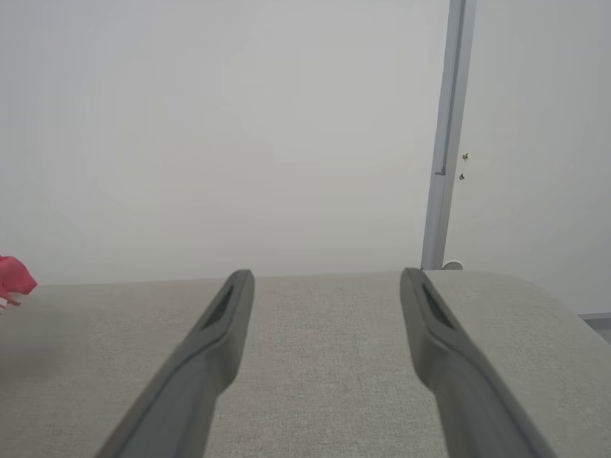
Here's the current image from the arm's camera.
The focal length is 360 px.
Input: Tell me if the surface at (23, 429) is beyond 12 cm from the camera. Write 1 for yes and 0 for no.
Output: 1
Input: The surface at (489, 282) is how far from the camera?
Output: About 49.5 cm.
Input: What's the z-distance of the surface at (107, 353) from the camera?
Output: I'd say 35.8 cm.
